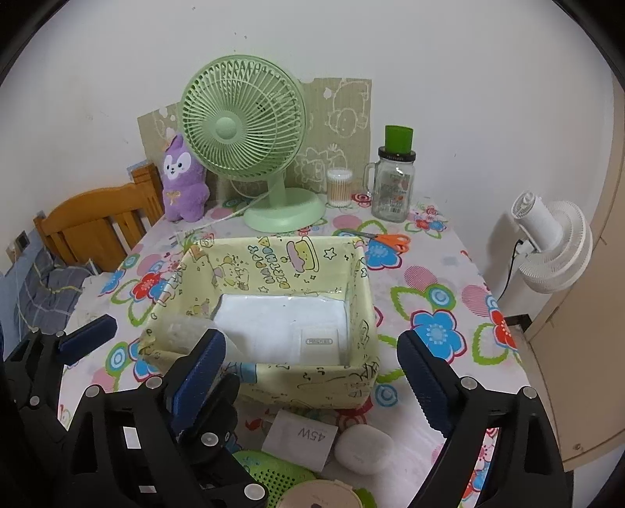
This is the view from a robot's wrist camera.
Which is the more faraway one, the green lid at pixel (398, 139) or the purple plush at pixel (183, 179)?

The purple plush

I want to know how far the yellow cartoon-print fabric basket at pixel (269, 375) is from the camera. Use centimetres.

15 centimetres

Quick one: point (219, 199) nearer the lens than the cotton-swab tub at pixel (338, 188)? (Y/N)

N

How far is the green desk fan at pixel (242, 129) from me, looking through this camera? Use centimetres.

29 centimetres

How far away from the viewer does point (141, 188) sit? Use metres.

0.53 metres

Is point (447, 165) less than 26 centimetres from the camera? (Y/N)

N

